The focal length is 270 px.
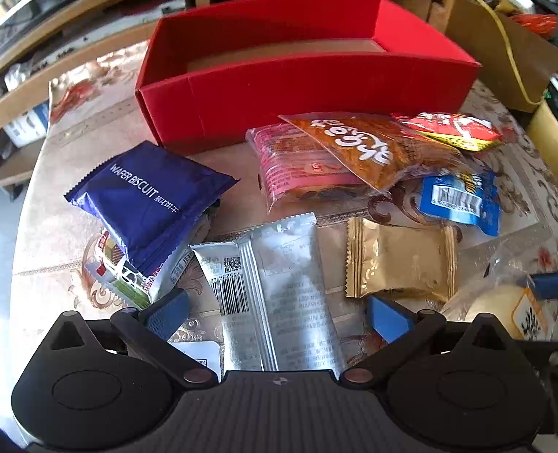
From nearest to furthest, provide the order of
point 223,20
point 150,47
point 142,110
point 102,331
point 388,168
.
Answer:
point 102,331 < point 388,168 < point 142,110 < point 150,47 < point 223,20

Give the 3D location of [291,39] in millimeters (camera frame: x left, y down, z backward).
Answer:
(-15, -237, -289)

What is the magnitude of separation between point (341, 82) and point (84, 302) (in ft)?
0.768

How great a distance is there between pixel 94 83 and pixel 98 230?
0.270m

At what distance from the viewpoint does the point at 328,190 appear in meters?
0.163

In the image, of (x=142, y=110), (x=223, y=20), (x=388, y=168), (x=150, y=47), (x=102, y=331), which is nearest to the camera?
(x=102, y=331)

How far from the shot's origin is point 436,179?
0.177 meters

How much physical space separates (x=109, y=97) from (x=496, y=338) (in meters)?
0.390

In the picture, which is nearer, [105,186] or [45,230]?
[105,186]

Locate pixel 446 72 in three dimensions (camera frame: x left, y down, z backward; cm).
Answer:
(-14.1, -13.1, -17.2)

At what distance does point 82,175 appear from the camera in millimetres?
197

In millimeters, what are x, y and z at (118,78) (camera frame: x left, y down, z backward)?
(216, -200, -281)

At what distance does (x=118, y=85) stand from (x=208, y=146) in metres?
0.206

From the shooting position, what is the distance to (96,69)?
289mm

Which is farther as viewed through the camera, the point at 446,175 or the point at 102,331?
the point at 446,175

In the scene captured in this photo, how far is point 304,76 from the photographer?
0.534 feet

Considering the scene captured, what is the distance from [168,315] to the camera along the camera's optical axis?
0.373ft

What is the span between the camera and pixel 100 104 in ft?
0.826

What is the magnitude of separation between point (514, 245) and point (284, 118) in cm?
21.0

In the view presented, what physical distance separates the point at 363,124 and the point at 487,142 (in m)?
0.089

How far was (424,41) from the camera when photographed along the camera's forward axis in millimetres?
221

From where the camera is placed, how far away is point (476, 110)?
0.776 feet

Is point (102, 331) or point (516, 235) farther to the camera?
point (516, 235)
